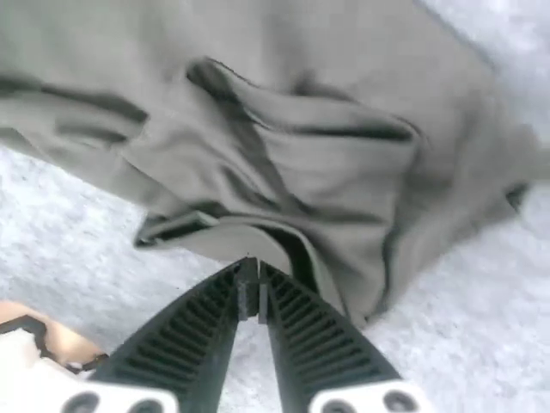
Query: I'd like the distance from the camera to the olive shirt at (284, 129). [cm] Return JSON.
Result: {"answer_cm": 17.6}
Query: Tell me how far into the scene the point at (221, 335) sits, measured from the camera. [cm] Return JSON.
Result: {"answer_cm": 9.9}
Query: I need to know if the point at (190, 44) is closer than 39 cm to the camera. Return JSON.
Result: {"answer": true}
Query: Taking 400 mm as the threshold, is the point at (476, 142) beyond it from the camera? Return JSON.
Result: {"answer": false}
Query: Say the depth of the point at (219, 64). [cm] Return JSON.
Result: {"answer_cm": 16.4}
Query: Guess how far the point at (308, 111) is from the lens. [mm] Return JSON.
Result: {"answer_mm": 171}
